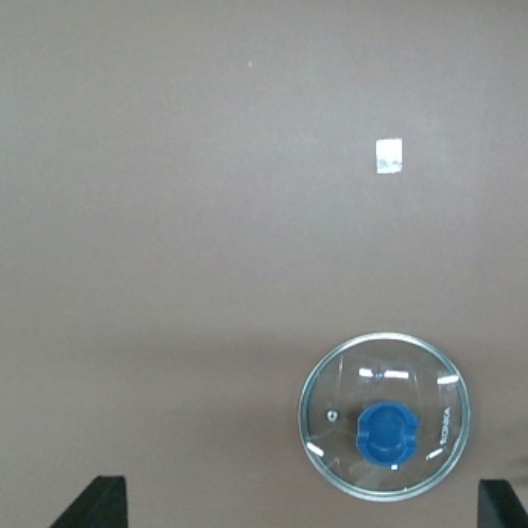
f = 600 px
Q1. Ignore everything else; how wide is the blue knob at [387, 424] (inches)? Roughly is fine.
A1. 2 in.

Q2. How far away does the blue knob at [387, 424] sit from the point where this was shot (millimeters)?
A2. 549 mm.

